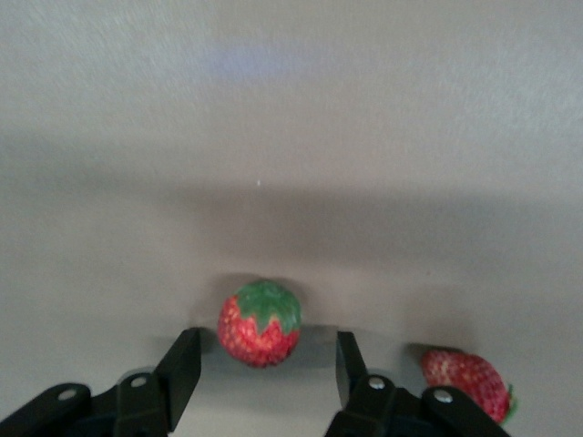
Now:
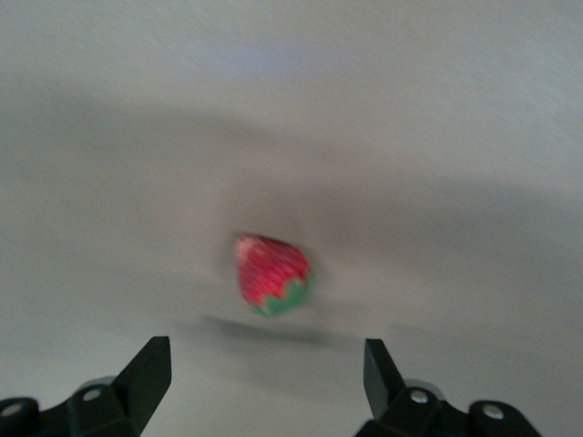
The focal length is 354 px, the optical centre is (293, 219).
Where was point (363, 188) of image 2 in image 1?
[533, 288]
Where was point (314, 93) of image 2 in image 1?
[490, 207]
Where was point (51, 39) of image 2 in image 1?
[226, 179]
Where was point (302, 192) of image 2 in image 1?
[475, 298]
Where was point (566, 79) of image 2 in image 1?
out of view
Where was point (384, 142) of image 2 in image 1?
[554, 245]
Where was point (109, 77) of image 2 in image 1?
[285, 210]
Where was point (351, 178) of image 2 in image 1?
[521, 281]
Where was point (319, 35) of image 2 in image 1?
[496, 156]
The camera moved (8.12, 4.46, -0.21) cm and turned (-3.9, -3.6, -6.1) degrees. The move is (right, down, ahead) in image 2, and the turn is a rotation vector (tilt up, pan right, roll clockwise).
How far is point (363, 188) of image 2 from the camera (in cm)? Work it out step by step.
Match in image 1: (533, 288)
Lens distortion: small
Without the rotation = (533, 288) rotated by (3.9, 3.6, 6.1) degrees = (555, 293)
Disparity in x = 555 - 363 = 192 px
Pixels from centre = 555 - 293 = 262 px
Depth = (focal length * move right - pixels from centre * move ahead) / disparity = (354 * 8.12 - 262 * (-0.21)) / 192 = (2874.48 - (-55.02)) / 192 = 2929.5 / 192 = 15.3 cm
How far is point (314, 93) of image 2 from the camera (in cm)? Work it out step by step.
Match in image 1: (490, 207)
Lens distortion: small
Without the rotation = (490, 207) rotated by (3.9, 3.6, 6.1) degrees = (522, 205)
Disparity in x = 522 - 314 = 208 px
Pixels from centre = 522 - 293 = 229 px
Depth = (focal length * move right - pixels from centre * move ahead) / disparity = (354 * 8.12 - 229 * (-0.21)) / 208 = (2874.48 - (-48.09)) / 208 = 2922.57 / 208 = 14.1 cm
